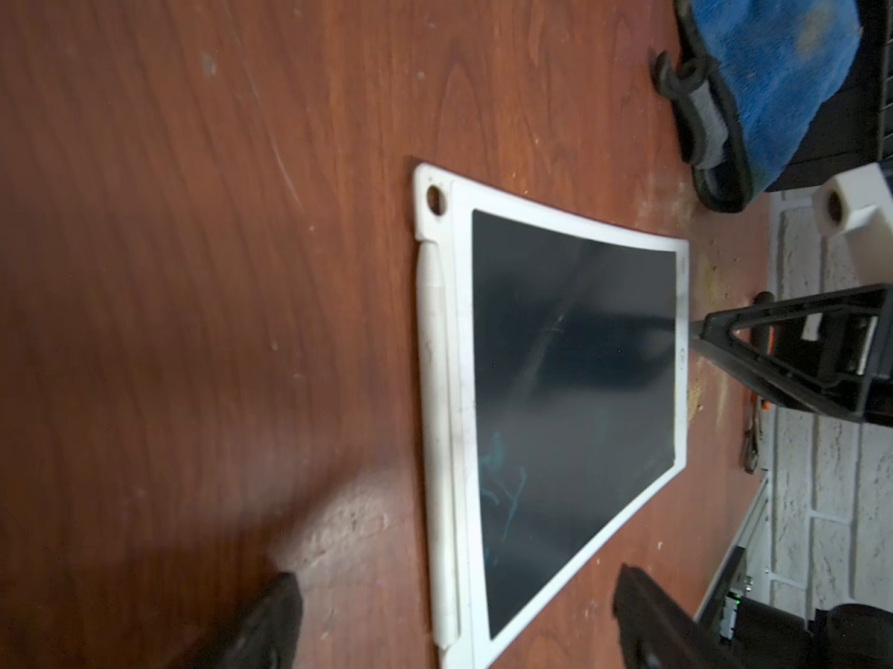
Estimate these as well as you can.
A gripper starting at the camera moves straight at a fixed speed. Which of the white-framed tablet or the fluffy blue cleaning mitt takes less time to reach?

the white-framed tablet

If the robot kept only the left half of the image, would the fluffy blue cleaning mitt still be visible?

no

Sweeping upward from the bottom border of the picture, would the white-framed tablet be reached after the fluffy blue cleaning mitt?

no

One person says the white-framed tablet is left of the fluffy blue cleaning mitt in the camera view; another says right. Which word did the correct person use: left or right?

left

Which of the white-framed tablet or the fluffy blue cleaning mitt could the wrist camera touch with a shorter straight move?

the white-framed tablet

